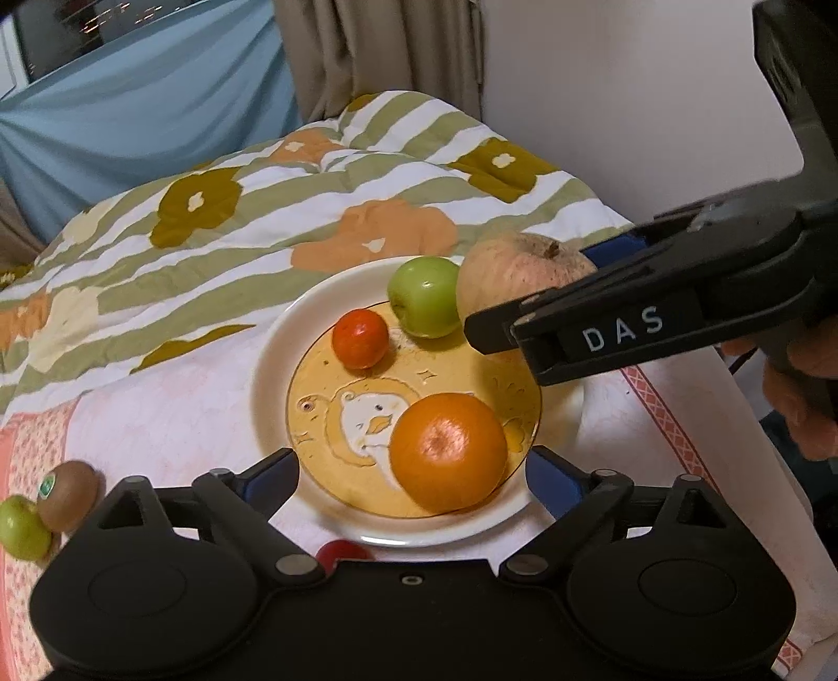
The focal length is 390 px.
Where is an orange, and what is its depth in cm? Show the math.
Position in the image: (446, 440)
Opposite edges: (391, 467), (504, 435)
Size in the image = √((504 − 391)² + (467 − 435)²) = 117 px
Physical size ≈ 5.6 cm
Distance from the camera = focal length × physical size / size in the image = 390 × 5.6 / 117 = 18.7 cm
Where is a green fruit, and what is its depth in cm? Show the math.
Position in the image: (423, 287)
Opposite edges: (423, 256), (424, 337)
Size in the image = √((424 − 423)² + (337 − 256)²) = 81 px
Physical size ≈ 5.2 cm
Distance from the camera = focal length × physical size / size in the image = 390 × 5.2 / 81 = 25.0 cm
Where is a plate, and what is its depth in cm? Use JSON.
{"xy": [359, 287], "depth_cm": 27.7}
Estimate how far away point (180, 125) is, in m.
0.97
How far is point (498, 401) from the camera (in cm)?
23.4
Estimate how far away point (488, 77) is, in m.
1.04
